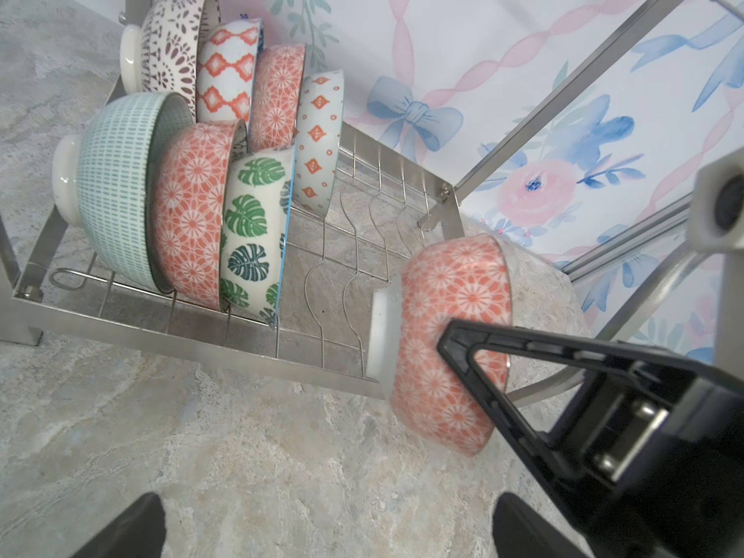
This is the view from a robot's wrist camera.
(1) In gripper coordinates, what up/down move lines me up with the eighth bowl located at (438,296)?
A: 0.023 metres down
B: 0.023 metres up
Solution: B: 0.023 metres up
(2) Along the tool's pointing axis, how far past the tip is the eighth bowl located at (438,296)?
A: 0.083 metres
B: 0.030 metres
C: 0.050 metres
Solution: A: 0.083 metres
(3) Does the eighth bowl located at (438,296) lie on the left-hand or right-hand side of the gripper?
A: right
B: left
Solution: A: right
